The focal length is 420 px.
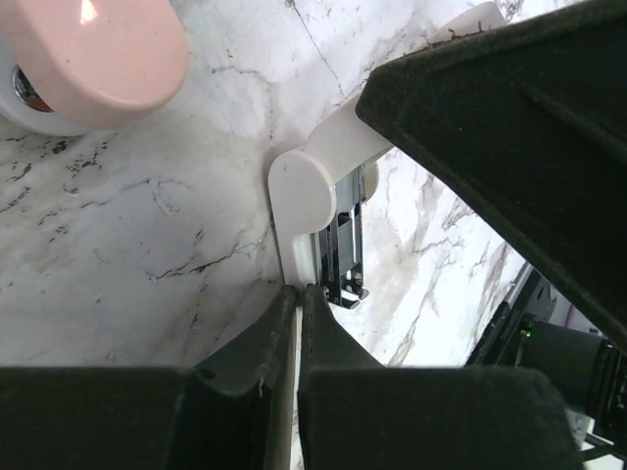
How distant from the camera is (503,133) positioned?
0.267ft

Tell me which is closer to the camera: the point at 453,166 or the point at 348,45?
the point at 453,166

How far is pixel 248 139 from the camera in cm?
13.3

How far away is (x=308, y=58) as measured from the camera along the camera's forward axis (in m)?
0.15

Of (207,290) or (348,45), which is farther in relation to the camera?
(348,45)

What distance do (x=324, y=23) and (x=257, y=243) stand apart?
81 millimetres

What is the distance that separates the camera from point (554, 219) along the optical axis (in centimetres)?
7.9

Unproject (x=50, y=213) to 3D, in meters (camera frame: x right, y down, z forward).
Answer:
(-0.060, -0.005, 0.097)

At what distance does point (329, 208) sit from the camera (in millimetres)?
123

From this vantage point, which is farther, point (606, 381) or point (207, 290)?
point (606, 381)

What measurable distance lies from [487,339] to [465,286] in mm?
75

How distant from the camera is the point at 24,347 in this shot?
9.7 centimetres

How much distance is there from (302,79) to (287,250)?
0.192 ft

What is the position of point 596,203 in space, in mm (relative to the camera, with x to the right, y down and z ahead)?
(50, -6, 74)

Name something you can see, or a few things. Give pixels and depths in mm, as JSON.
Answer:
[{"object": "channel", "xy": [345, 245], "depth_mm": 144}, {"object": "pink block", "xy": [88, 49], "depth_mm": 62}]

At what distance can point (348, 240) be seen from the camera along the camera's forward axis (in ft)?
0.48

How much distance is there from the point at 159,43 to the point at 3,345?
75 millimetres

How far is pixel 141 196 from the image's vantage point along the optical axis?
112 millimetres
